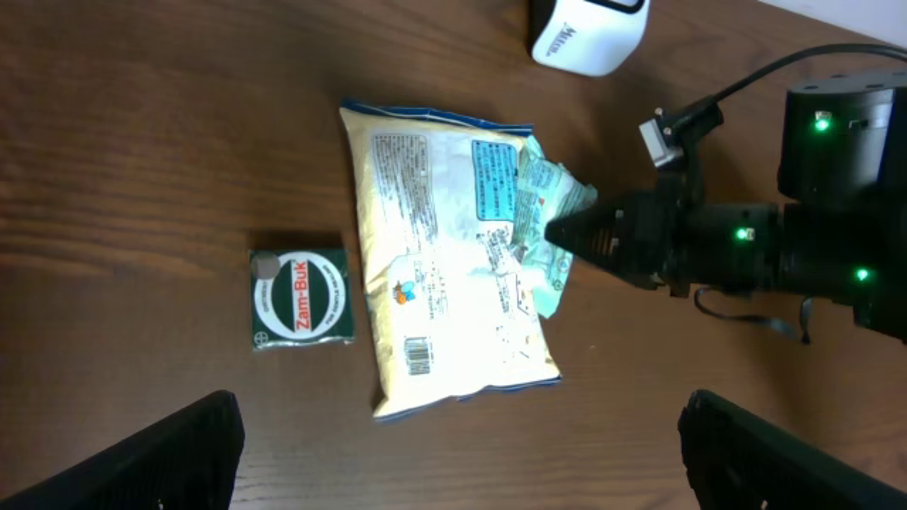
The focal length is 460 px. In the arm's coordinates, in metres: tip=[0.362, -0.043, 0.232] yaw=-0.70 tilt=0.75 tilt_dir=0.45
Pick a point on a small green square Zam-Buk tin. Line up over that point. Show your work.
Small green square Zam-Buk tin: at (301, 278)
Spot straight below the gripper: (329, 372)
Offset right in the image ~ -0.023 m
Offset up in the image ~ 0.059 m
Image right, in the arm's axes = (cos(yaw), sin(yaw)) = (cos(-0.70), sin(-0.70)) = (0.765, -0.644)
Image up, in the arm's axes = (-sin(yaw), cos(yaw)) = (0.644, 0.765)
Move = offset right * image right + offset up * image up = -0.023 * (0.765, -0.644) + 0.059 * (0.644, 0.765) = (0.020, 0.060) m
Target = tip + move = (0.362, -0.043) + (0.020, 0.060) = (0.382, 0.017) m
Length of the move = sqrt(0.020**2 + 0.060**2) = 0.063 m
Lined up to begin with (within 0.02 m)? 0.063 >= 0.02, so no
